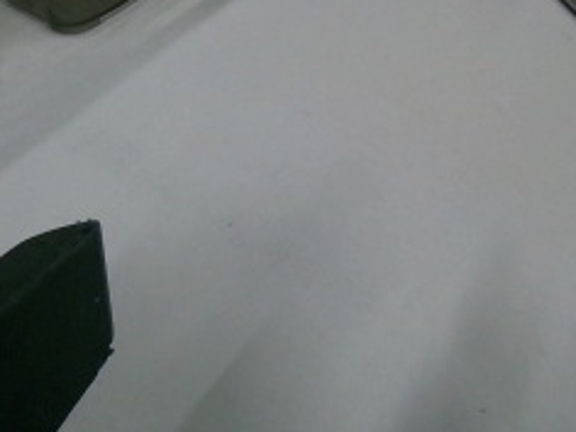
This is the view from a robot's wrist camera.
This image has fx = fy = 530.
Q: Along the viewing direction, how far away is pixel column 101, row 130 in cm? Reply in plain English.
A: Pixel column 101, row 130 sits 16.9 centimetres from the camera.
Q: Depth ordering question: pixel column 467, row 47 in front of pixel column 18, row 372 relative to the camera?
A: No
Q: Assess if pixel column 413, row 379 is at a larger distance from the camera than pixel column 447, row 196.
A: No
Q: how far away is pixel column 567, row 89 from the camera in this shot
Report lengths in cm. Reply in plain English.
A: The depth at pixel column 567, row 89 is 19.0 centimetres.
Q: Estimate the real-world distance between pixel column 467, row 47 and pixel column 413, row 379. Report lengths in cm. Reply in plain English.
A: The real-world distance between pixel column 467, row 47 and pixel column 413, row 379 is approximately 13.7 centimetres.
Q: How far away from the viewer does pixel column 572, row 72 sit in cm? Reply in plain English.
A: From where the picture was taken, pixel column 572, row 72 is about 19.7 centimetres away.
